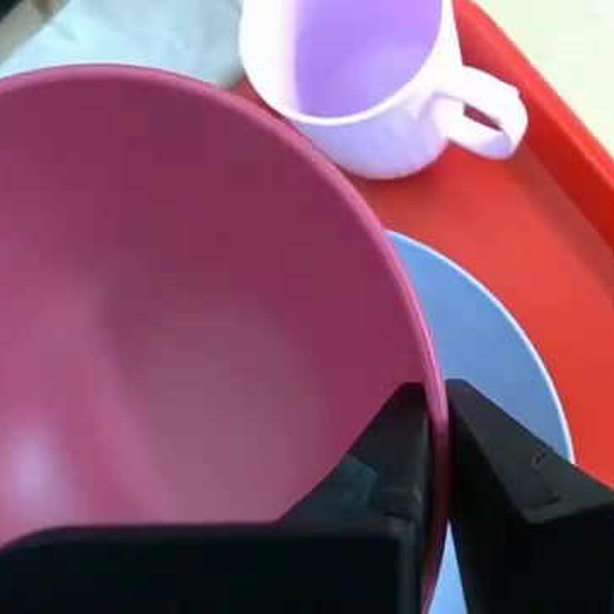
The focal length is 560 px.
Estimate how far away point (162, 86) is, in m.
0.106
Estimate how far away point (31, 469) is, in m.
0.153
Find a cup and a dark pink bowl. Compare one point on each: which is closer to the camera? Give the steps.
Cup: pixel (357, 70), depth: about 28.6 cm
Dark pink bowl: pixel (125, 333), depth: about 15.7 cm
Comparison: 15.7 < 28.6
Closer: dark pink bowl
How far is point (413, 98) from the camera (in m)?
0.210
